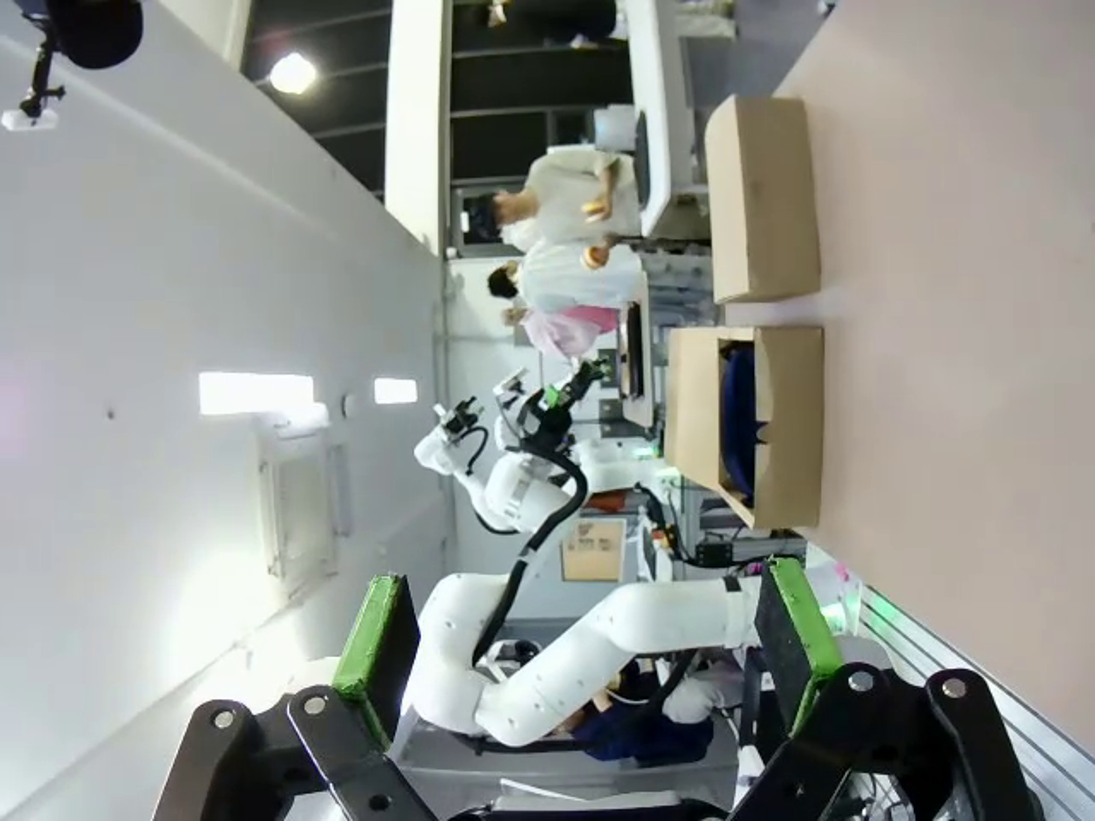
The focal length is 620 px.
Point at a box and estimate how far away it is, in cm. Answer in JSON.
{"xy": [789, 354], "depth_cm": 68.0}
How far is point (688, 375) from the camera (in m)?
0.990
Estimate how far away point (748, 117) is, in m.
0.651
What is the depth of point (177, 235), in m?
2.058
